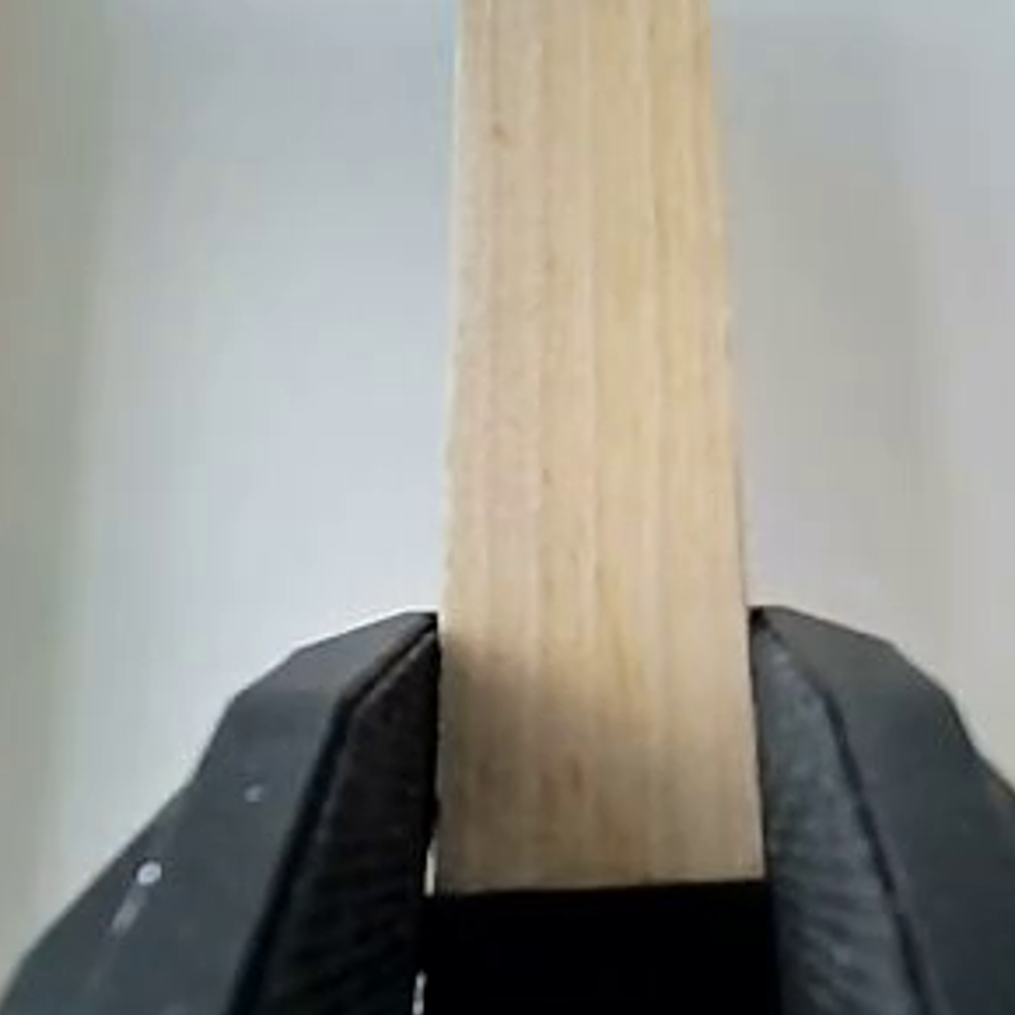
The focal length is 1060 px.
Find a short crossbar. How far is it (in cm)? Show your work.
Location: (589, 208)
Endpoints: (451, 446), (734, 435)
Span in pixels = sqrt((734 - 451)^2 + (446 - 435)^2) = 283 px
Actual span: about 2.7 cm
Distance from the camera = focal length * actual span / span in pixels = 1060 * 2.7 / 283 = 10.1 cm
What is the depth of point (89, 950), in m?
0.059
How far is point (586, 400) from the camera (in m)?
0.102
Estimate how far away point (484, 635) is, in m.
0.094
